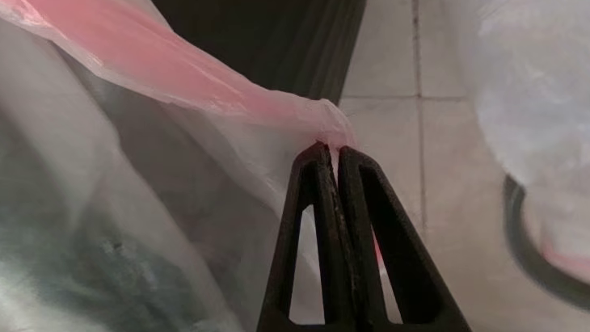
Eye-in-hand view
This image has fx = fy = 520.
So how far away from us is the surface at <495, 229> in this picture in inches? 15.5
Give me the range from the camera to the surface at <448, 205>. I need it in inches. 15.4
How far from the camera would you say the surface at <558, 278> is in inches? 17.1
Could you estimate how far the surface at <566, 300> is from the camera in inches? 17.6
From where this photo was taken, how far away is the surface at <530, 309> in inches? 18.1
